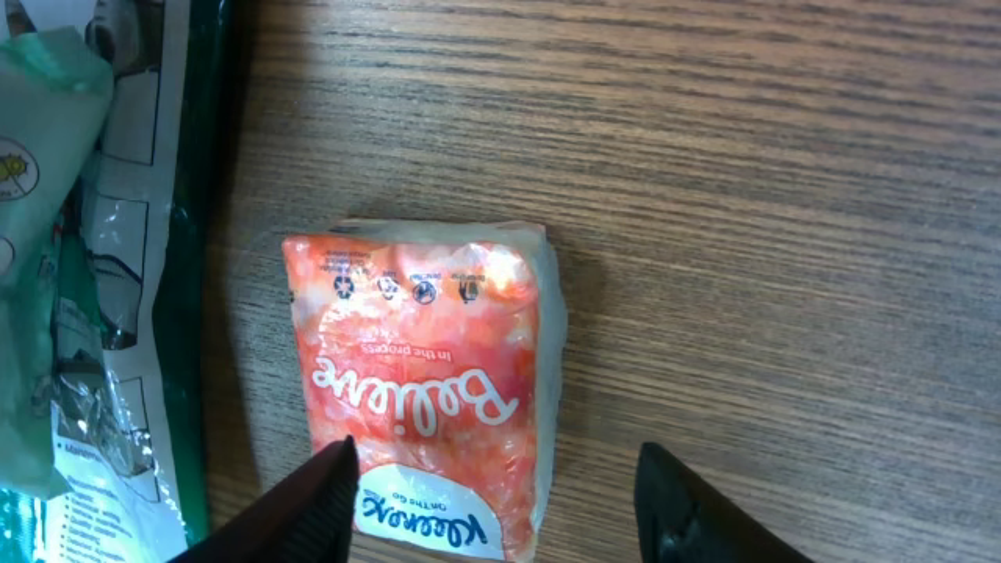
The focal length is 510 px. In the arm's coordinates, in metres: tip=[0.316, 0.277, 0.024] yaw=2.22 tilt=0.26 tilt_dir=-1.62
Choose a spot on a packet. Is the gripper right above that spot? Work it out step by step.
Packet: at (429, 311)
Where the gripper would land: (501, 444)
Gap right in the image ≈ -0.014 m
Gap up in the image ≈ 0.027 m
Image right, in the arm's axes = (cos(yaw), sin(yaw)) = (cos(2.22), sin(2.22)) = (-0.605, 0.797)
Image up, in the arm's axes = (-sin(yaw), cos(yaw)) = (-0.797, -0.605)
Move = gap right × image right + gap up × image up = -0.014 × (-0.605, 0.797) + 0.027 × (-0.797, -0.605) = (-0.013, -0.027) m
Target = tip + move = (0.316, 0.277) + (-0.013, -0.027) = (0.303, 0.250) m
Length of the move = √((-0.013)² + (-0.027)²) = 0.030 m
Lined up (within 0.02 m)? 0.030 ≥ 0.02, so no
